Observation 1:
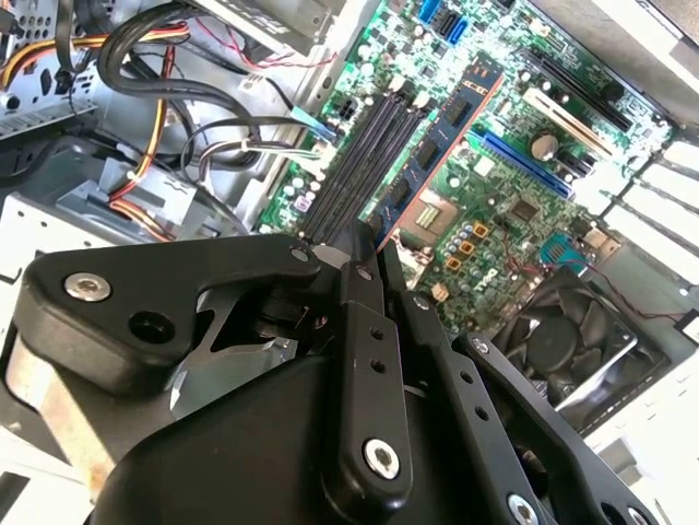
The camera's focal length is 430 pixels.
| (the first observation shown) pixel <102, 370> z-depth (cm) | 6.5 |
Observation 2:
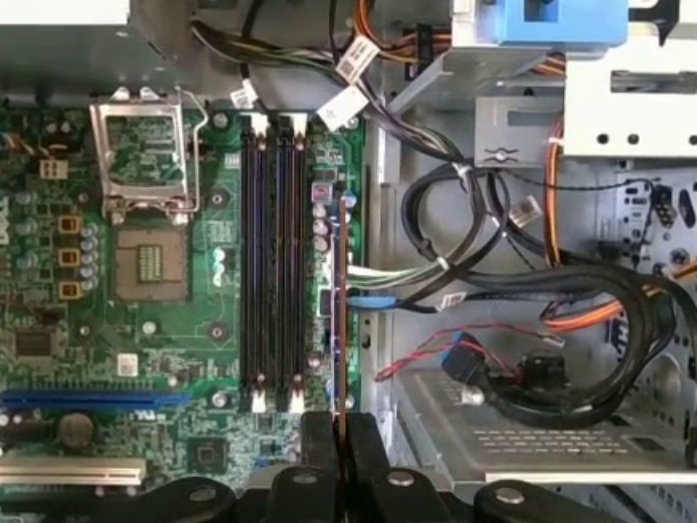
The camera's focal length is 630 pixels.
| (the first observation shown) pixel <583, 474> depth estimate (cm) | 8.3 |
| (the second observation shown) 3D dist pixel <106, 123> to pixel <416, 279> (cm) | 17.7 |
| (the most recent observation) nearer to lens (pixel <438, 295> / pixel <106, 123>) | pixel <106, 123> |
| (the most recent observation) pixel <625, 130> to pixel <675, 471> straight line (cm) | 12.7 |
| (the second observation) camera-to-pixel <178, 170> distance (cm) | 33.9 |
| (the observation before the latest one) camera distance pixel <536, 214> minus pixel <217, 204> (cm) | 4.9 |
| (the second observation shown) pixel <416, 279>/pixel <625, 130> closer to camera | pixel <625, 130> |
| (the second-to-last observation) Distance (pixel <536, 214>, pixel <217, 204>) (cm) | 25.8 |
